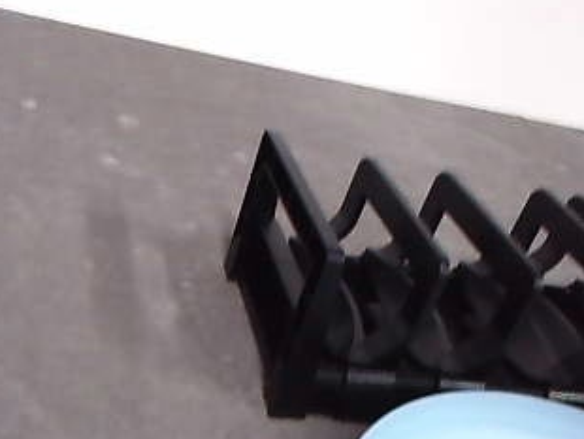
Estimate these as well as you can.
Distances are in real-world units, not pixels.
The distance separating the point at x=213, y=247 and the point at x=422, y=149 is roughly 27.4cm.
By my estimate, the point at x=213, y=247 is 47.3cm from the camera.
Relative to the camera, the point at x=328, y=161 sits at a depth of 63.6cm.
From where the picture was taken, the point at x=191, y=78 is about 71.9cm away.
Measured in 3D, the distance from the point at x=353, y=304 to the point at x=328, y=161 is 24.5cm.
